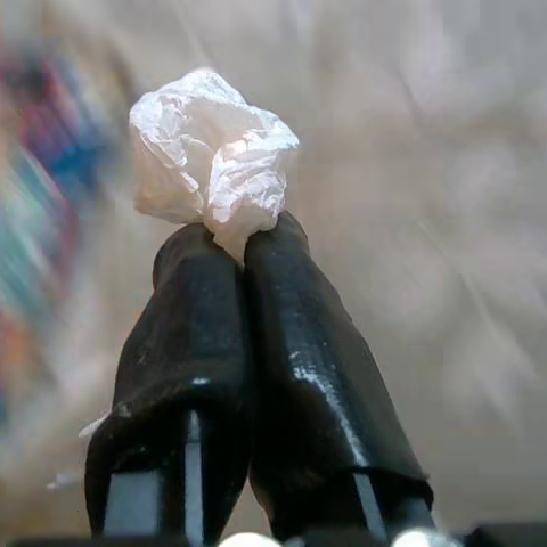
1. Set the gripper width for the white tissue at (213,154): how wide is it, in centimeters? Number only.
3.1
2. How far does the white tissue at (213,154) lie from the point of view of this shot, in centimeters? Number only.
8.1
